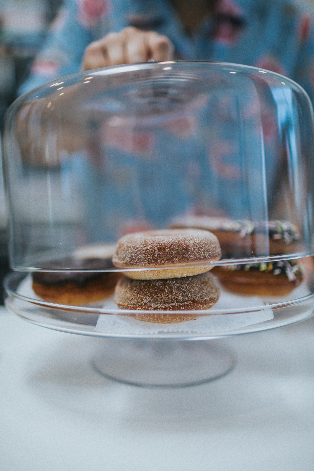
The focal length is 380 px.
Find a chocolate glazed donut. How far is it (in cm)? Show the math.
Location: (261, 278)
Edges: (219, 279), (302, 277)
Size in pixels = sqrt((302 - 219)^2 + (279 - 277)^2) = 83 px
Physical size ≈ 7.1 cm
Depth = focal length * physical size / size in pixels = 380 * 7.1 / 83 = 32.5 cm
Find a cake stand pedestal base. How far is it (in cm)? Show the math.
Location: (163, 362)
Edges: (92, 361), (234, 362)
Size in pixels = sqrt((234 - 92)^2 + (362 - 361)^2) = 142 px
Physical size ≈ 11.1 cm
Depth = focal length * physical size / size in pixels = 380 * 11.1 / 142 = 29.7 cm
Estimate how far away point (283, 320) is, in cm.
23.0
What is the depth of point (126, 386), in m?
0.27
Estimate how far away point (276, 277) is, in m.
0.32
